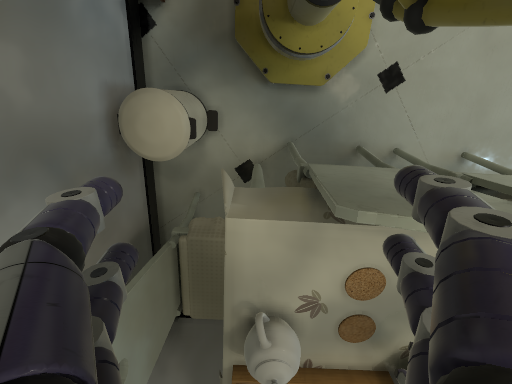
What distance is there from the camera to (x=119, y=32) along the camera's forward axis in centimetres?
92.5

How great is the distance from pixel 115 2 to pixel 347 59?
36.28 inches

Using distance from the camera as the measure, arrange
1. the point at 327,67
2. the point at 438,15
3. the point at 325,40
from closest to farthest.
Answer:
the point at 438,15
the point at 325,40
the point at 327,67

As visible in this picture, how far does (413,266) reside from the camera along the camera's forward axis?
166 mm

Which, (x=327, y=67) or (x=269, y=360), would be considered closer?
(x=269, y=360)

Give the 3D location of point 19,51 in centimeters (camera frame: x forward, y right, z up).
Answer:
(54.3, -51.9, 30.8)

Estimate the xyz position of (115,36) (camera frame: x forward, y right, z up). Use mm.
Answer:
(901, -511, 566)

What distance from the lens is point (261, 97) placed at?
3.812 ft

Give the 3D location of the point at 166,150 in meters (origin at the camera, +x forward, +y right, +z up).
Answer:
(0.872, -0.316, 0.146)

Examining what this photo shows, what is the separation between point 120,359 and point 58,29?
0.866 metres

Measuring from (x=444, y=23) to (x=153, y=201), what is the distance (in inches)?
50.99

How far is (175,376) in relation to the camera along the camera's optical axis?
3.984 feet

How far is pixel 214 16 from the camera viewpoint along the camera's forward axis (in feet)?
3.436

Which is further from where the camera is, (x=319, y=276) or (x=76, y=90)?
(x=76, y=90)

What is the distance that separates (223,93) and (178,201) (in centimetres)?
61.3

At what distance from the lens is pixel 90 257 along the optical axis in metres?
0.828

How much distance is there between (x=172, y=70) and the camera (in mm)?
1121

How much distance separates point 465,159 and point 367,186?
1074 mm

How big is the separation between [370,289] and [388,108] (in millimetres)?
920

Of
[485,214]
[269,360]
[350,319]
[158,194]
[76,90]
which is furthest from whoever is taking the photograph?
[158,194]

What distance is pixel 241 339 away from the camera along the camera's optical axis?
68.7 cm

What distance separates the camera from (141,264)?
4.042 feet

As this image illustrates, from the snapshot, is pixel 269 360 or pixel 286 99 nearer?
pixel 269 360
